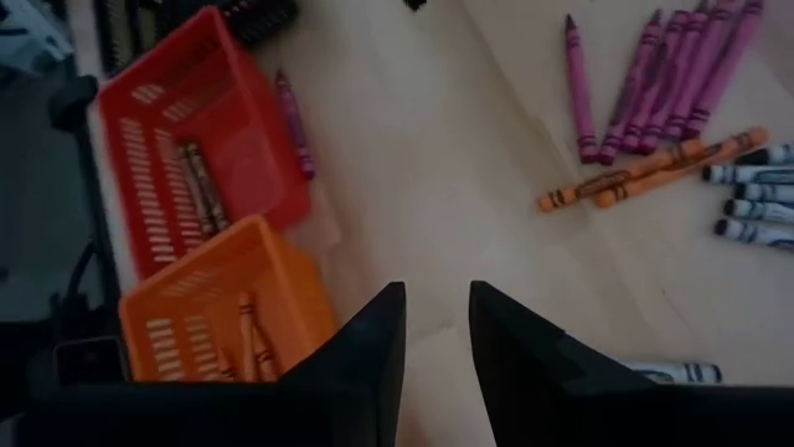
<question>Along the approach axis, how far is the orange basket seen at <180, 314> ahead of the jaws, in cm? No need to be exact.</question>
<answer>Approx. 13 cm</answer>
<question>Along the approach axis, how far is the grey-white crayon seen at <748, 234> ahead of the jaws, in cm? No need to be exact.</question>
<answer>Approx. 8 cm</answer>
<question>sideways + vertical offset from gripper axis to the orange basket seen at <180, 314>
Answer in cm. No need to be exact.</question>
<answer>Left: 16 cm / down: 9 cm</answer>
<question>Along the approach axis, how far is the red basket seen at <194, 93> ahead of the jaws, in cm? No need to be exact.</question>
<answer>Approx. 23 cm</answer>
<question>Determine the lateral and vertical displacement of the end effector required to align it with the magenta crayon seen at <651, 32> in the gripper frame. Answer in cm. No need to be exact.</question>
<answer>Right: 13 cm / up: 8 cm</answer>
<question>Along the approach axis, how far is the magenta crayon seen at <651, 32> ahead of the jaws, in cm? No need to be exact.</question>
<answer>Approx. 15 cm</answer>
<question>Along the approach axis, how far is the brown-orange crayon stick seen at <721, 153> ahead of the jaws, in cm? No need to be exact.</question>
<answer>Approx. 11 cm</answer>
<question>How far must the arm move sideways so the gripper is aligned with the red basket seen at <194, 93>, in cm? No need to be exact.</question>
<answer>Left: 17 cm</answer>
